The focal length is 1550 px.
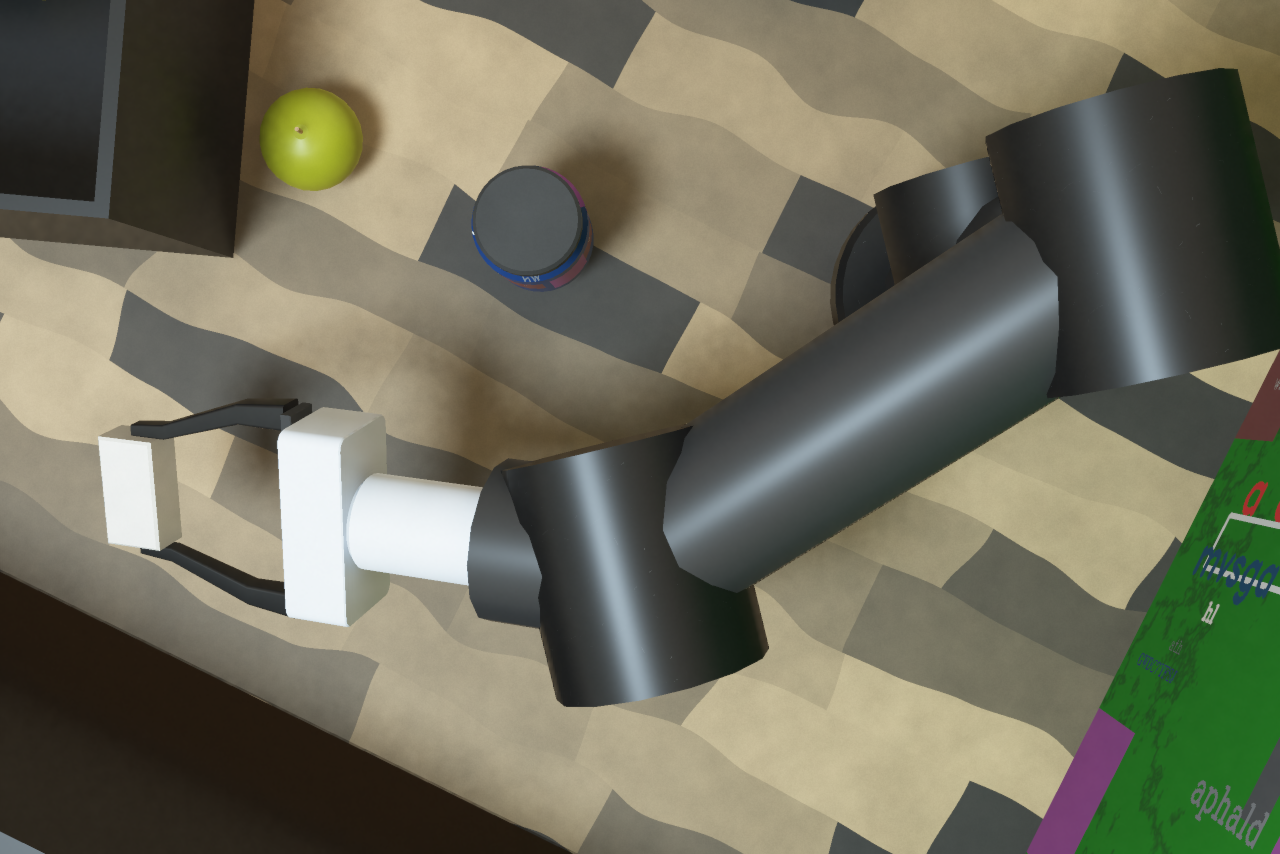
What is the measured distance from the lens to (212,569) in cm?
81.7

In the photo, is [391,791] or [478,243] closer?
[478,243]

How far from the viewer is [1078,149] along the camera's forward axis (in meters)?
0.612

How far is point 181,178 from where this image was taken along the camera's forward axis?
0.844m

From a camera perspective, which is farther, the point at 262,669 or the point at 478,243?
the point at 262,669

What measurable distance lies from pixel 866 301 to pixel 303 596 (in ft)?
1.216

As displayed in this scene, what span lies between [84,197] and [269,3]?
0.541 feet

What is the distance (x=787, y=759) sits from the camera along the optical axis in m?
0.963

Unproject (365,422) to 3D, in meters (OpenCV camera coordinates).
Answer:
(-0.137, -0.002, 0.775)

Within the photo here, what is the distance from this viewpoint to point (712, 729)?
37.93 inches

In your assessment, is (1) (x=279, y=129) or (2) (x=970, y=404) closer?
(2) (x=970, y=404)

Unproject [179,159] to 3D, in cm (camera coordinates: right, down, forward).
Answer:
(-24.8, -14.4, 83.7)

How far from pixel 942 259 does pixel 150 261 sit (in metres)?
0.521

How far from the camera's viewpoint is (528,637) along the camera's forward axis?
3.159 feet

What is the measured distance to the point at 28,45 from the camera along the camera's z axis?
954 mm

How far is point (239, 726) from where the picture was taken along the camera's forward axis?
103.8cm

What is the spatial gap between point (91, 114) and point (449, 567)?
410 millimetres
